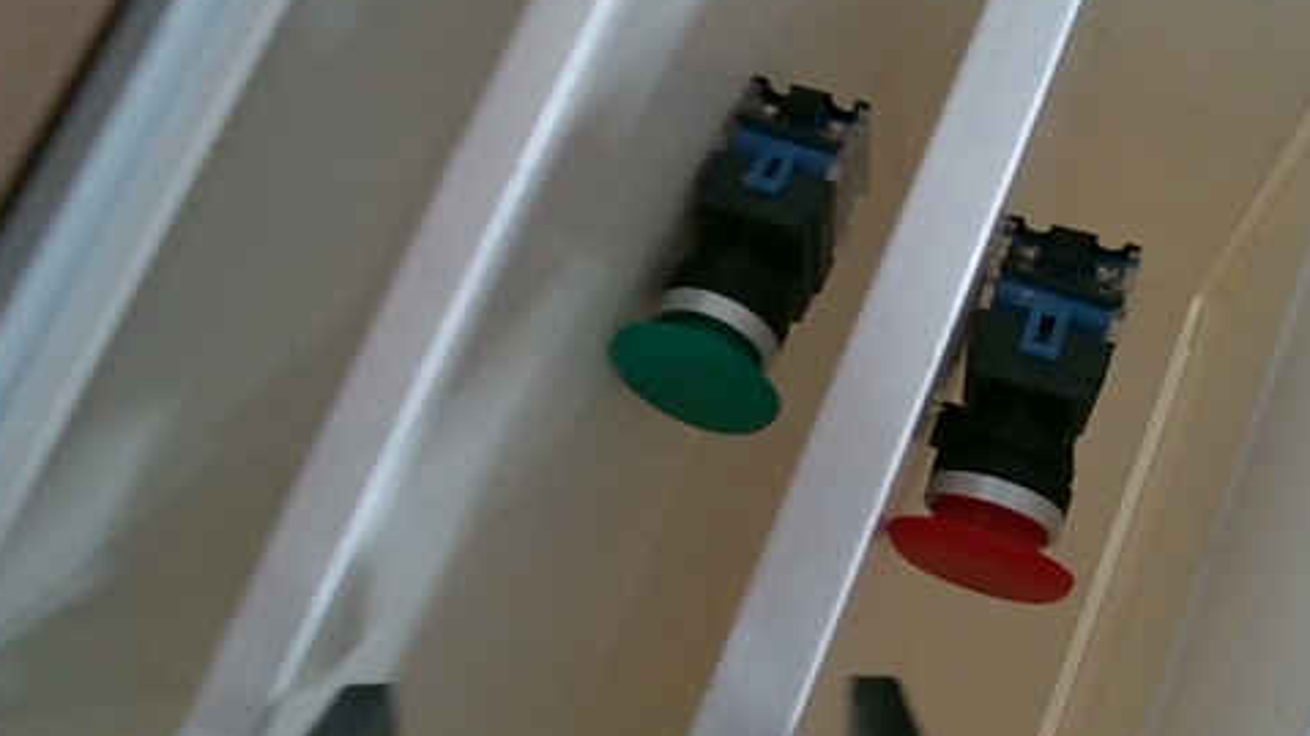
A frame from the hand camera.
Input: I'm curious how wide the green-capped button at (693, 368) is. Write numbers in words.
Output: four centimetres
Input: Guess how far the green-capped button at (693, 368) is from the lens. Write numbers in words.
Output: twenty-two centimetres
